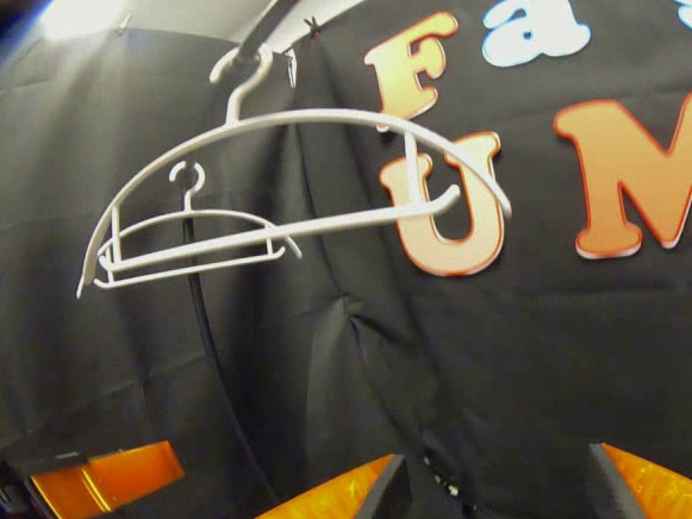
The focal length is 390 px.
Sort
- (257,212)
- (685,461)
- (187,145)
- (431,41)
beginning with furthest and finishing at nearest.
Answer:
1. (257,212)
2. (431,41)
3. (685,461)
4. (187,145)

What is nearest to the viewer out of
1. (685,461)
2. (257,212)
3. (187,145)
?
(187,145)

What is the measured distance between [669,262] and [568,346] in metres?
0.283

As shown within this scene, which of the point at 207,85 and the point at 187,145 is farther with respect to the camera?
the point at 207,85

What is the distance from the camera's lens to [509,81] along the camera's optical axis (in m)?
0.654

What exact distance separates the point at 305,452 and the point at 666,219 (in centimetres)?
109.3

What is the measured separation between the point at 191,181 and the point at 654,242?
0.765 meters

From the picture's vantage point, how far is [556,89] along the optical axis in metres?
0.581

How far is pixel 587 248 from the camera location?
1.904ft

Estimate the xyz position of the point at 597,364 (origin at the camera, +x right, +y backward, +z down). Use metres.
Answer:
(0.471, -0.591, 0.231)

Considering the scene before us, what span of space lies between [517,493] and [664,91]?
122.5cm

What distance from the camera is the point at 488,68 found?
683 mm

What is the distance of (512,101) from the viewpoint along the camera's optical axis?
0.654 metres

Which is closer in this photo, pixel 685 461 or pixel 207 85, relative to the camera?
pixel 685 461

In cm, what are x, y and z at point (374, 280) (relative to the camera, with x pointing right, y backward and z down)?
(7.7, -104.0, 6.4)

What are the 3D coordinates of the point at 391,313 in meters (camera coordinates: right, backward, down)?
(0.121, -1.026, 0.166)

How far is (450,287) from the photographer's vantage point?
2.811 ft

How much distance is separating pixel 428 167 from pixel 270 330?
1.972ft

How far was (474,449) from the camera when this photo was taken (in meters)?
0.929

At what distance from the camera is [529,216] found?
26.19 inches

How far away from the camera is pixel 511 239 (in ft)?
2.319

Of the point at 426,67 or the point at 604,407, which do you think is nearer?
the point at 604,407

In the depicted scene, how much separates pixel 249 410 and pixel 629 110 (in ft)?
3.655
